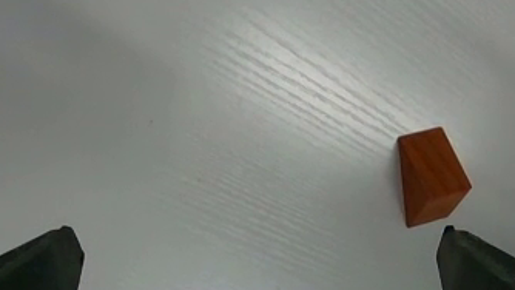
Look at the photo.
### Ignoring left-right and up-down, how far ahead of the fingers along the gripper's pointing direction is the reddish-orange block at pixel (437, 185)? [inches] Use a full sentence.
In the pointing direction, the distance still to close between the jaws and the reddish-orange block at pixel (437, 185) is 5.0 inches.

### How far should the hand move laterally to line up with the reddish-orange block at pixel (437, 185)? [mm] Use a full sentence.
For the fingers to line up with the reddish-orange block at pixel (437, 185), the hand should shift 95 millimetres right.

